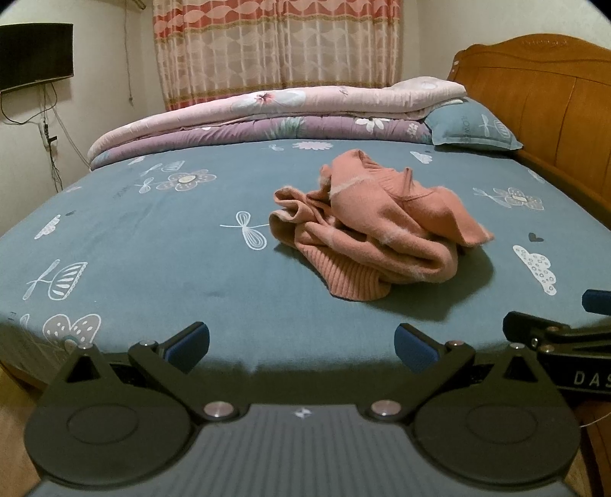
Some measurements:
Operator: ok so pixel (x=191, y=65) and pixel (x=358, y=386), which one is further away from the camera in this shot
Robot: pixel (x=191, y=65)
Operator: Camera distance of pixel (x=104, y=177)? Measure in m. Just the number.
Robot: 0.91
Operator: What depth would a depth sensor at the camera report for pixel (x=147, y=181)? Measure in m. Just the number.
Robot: 0.76
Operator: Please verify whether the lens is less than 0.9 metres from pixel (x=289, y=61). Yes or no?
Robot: no
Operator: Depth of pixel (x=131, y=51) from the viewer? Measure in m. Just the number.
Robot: 1.86
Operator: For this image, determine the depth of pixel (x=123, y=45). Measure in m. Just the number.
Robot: 1.71
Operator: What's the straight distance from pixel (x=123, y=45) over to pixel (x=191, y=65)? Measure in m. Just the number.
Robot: 0.78
